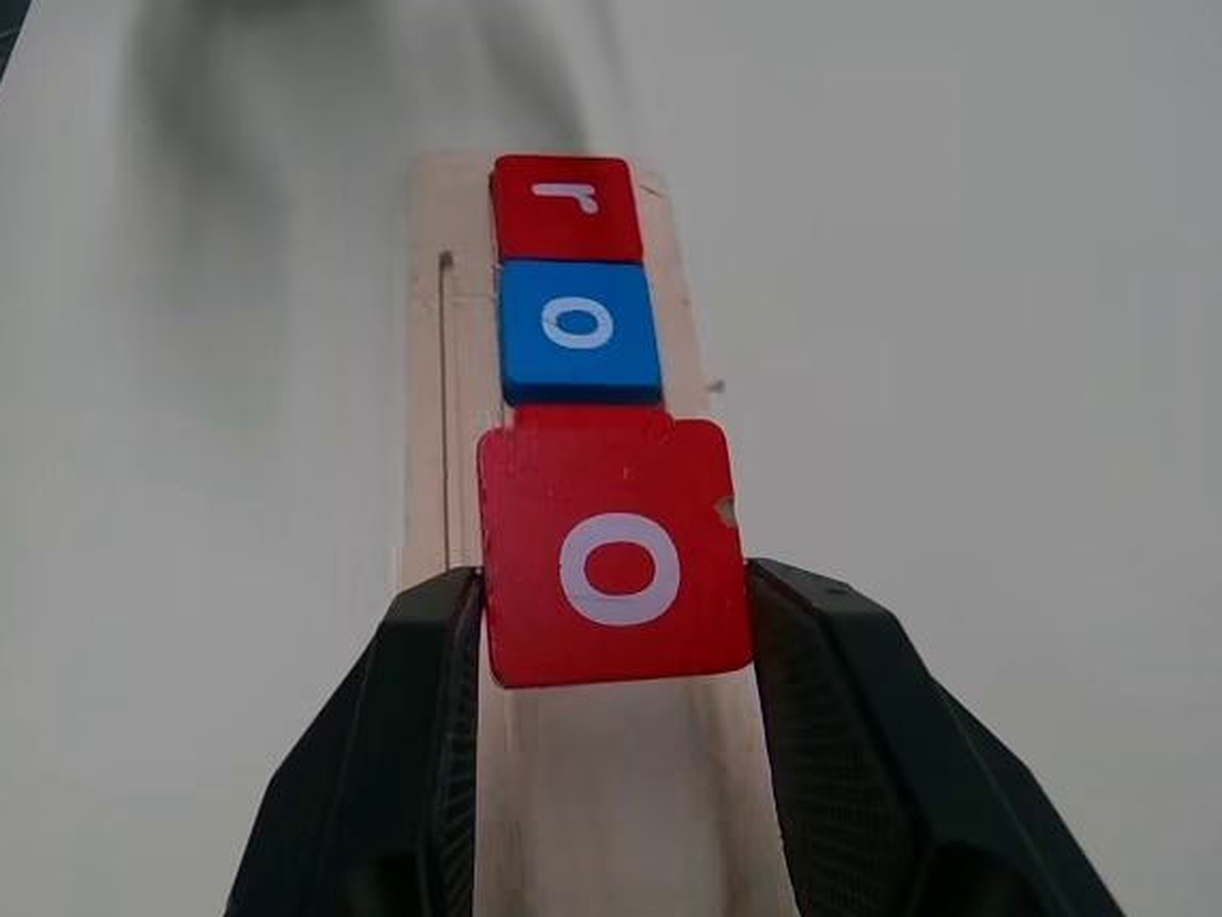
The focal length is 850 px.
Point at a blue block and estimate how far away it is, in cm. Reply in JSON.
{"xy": [577, 336], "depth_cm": 17.1}
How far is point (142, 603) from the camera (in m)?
0.151
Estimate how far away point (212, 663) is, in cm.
14.8
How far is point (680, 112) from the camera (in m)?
0.222
